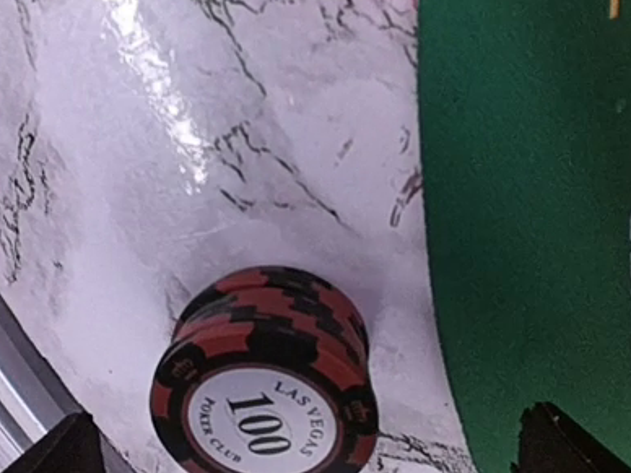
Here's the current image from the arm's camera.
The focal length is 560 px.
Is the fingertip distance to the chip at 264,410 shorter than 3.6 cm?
yes

